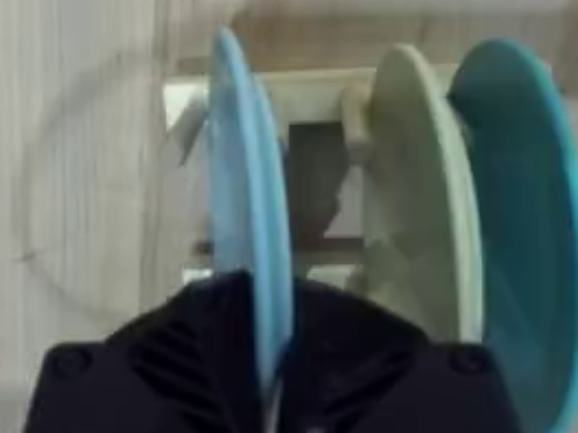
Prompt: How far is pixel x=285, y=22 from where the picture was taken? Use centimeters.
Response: 27.3 centimeters or so.

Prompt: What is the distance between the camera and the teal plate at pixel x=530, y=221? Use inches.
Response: It's 7.7 inches away.

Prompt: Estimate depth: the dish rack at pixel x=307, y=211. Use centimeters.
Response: Approximately 29.4 centimeters.

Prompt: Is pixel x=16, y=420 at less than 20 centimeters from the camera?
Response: no

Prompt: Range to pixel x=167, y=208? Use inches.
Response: 11.7 inches or so.

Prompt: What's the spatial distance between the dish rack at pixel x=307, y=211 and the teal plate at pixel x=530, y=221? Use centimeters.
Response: Just about 11.2 centimeters.

